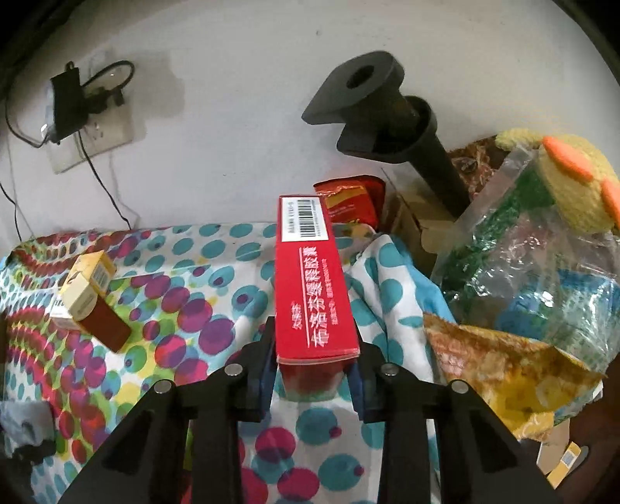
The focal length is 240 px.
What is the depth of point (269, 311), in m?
0.175
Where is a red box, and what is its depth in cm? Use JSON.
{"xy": [315, 324], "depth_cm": 8.5}
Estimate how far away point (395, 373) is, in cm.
7.4
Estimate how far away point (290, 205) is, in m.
0.139
